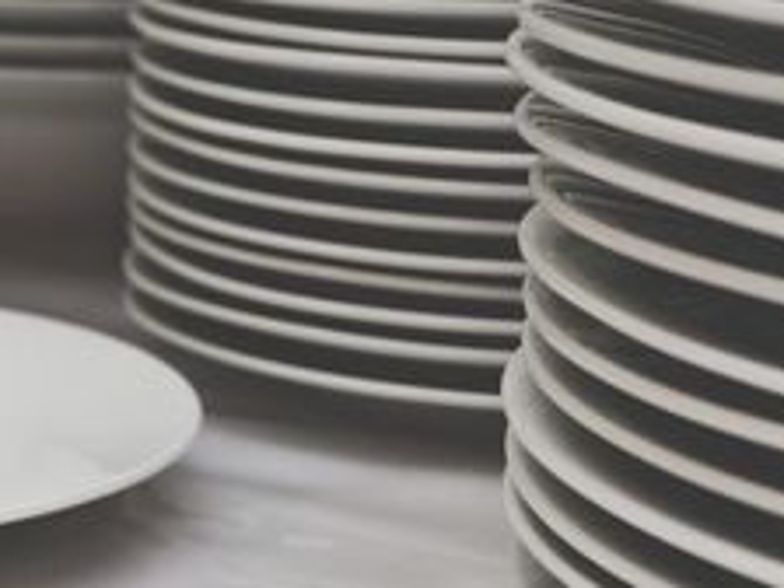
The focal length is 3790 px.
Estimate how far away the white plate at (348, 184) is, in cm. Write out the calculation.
Opposite edges: (129, 159), (517, 216)
Actual span ≈ 11.2 cm
Apparent span = √((517 - 129)² + (216 - 159)²) = 392 px
Distance = focal length × actual span / apparent span = 3790 × 11.2 / 392 = 108.3 cm
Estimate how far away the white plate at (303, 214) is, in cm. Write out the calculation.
Opposite edges: (126, 189), (514, 256)
Actual span ≈ 11.3 cm
Apparent span = √((514 - 126)² + (256 - 189)²) = 394 px
Distance = focal length × actual span / apparent span = 3790 × 11.3 / 394 = 108.7 cm
